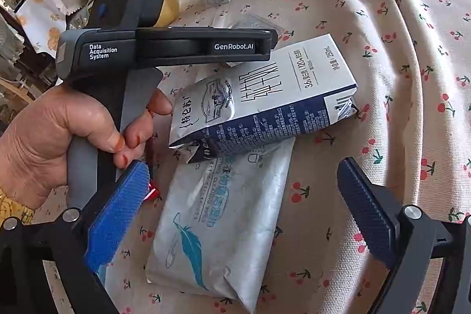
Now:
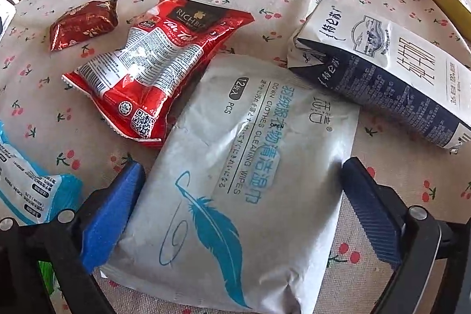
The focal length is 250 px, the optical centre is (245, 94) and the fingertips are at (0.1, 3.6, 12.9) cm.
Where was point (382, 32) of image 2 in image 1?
[223, 86]
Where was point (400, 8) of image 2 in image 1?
[286, 7]
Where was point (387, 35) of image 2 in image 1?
[227, 84]
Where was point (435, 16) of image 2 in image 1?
out of view
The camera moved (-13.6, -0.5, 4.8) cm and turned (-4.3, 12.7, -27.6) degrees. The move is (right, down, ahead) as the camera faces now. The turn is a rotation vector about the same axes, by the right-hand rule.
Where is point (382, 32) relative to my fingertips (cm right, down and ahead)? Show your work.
Match in image 1: (223, 86)
Lens distortion: too large to triangulate
Estimated depth ≈ 13.6 cm
Right of the camera ≈ 8.6 cm
Down from the camera ≈ -3.8 cm
Offset = (right, down, depth) - fingertips = (8.6, -3.8, 13.6) - (0.1, 3.6, 12.9) = (8.5, -7.4, 0.7) cm
Between the fingers? no
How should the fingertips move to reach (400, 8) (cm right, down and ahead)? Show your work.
Match in image 1: (286, 7)
Lens distortion: too large to triangulate
Estimated depth ≈ 22.2 cm
Right of the camera ≈ 16.9 cm
Down from the camera ≈ -9.3 cm
Offset = (right, down, depth) - fingertips = (16.9, -9.3, 22.2) - (0.1, 3.6, 12.9) = (16.8, -12.9, 9.3) cm
Between the fingers? no
